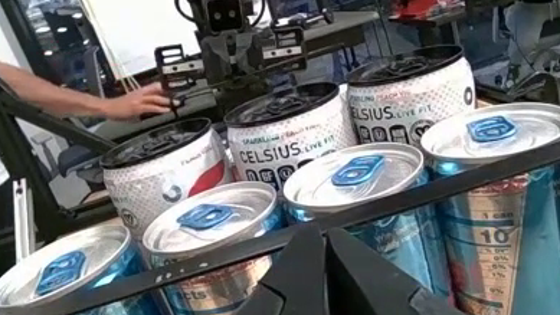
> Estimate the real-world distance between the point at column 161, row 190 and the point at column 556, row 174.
approx. 148 millimetres
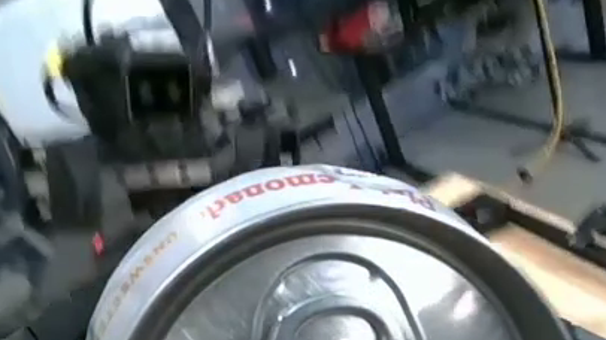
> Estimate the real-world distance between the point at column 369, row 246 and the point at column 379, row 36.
approx. 2716 millimetres
